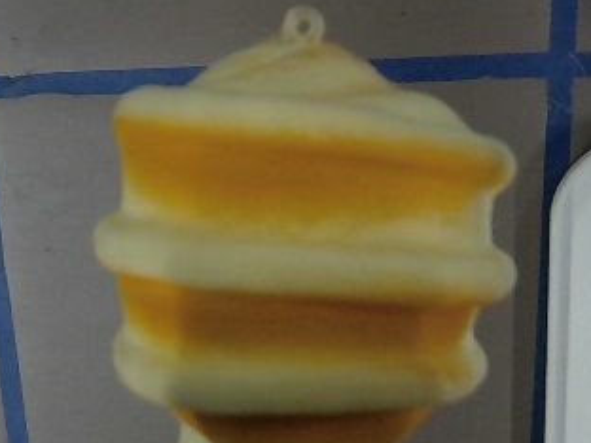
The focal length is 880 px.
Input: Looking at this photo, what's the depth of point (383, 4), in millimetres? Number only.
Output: 345
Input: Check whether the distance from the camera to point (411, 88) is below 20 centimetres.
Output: No.
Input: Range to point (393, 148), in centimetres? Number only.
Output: 12.8
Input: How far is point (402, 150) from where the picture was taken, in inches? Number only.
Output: 5.0
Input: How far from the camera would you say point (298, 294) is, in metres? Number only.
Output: 0.124
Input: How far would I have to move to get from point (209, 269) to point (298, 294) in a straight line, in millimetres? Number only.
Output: 13
